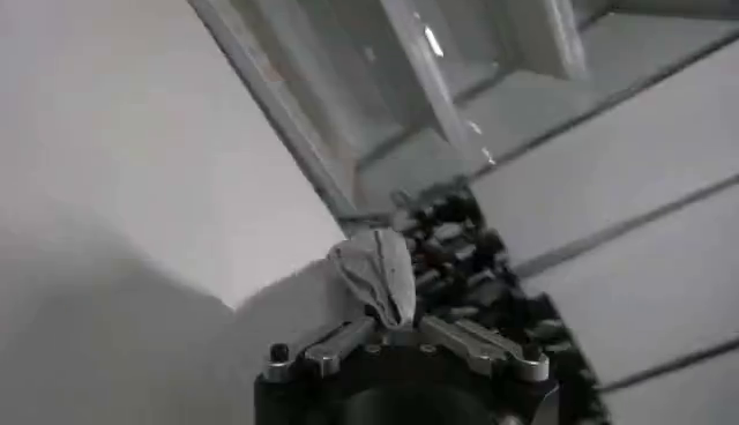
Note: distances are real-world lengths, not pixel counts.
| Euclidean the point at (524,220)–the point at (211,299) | 1.821 metres |
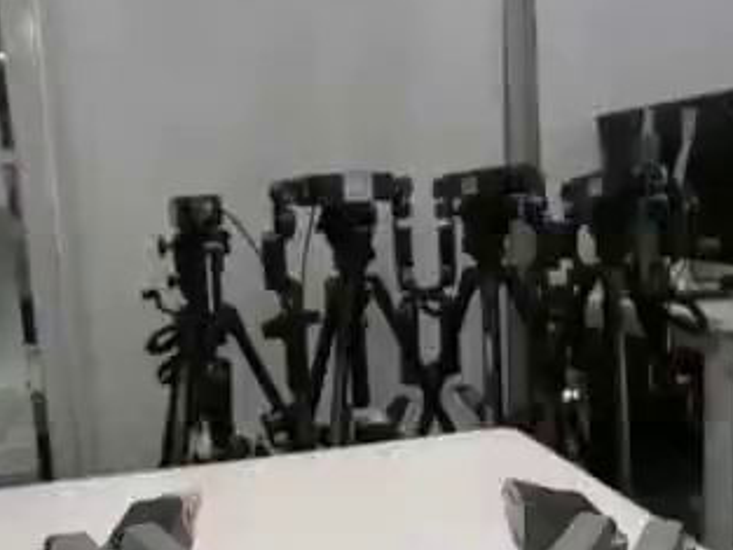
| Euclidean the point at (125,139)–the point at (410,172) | 0.651 metres |
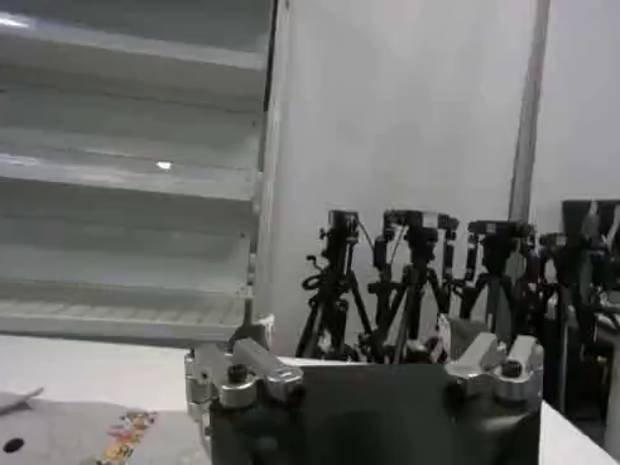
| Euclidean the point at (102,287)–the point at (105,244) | 0.141 metres |
